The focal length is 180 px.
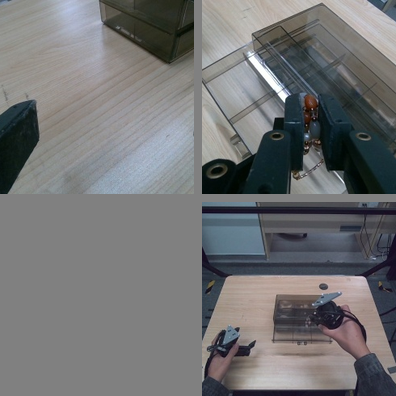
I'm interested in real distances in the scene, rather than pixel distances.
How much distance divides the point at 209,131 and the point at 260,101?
9.4 centimetres

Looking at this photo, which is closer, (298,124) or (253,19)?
(298,124)

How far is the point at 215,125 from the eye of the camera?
278 millimetres

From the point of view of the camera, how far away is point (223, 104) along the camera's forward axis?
0.295 metres

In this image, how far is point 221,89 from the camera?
30.7cm

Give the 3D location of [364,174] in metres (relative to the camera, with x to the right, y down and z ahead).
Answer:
(0.021, 0.025, 0.056)

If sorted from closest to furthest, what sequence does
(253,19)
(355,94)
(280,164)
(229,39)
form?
(280,164)
(355,94)
(229,39)
(253,19)

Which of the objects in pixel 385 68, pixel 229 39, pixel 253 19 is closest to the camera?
pixel 385 68

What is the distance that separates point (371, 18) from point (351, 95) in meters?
0.244

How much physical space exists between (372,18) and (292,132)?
0.459 m

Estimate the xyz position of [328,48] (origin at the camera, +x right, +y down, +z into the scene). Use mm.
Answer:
(54, -89, 326)

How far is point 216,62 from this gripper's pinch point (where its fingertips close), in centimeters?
16.2

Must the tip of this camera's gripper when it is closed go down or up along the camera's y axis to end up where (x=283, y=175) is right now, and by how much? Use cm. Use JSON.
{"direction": "down", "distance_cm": 1.6}

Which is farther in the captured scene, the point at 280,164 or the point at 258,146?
the point at 258,146

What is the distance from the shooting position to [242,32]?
369mm

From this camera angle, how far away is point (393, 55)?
39.3cm

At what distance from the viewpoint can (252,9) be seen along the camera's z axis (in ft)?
1.325

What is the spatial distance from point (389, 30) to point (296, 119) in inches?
17.55

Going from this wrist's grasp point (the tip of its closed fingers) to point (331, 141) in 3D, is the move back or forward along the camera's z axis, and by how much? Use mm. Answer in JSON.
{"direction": "back", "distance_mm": 37}

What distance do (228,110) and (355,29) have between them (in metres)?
0.333

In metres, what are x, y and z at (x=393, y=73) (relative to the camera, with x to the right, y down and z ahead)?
(0.135, -0.034, 0.255)

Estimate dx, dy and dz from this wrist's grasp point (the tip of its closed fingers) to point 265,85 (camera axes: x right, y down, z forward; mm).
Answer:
(-67, -26, 207)

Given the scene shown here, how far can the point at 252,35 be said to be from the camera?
0.235 m

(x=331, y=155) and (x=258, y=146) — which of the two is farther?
(x=258, y=146)

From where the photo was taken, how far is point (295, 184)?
0.839 feet

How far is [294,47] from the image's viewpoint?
1.057 ft

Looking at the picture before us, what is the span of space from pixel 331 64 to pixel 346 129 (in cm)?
26.8
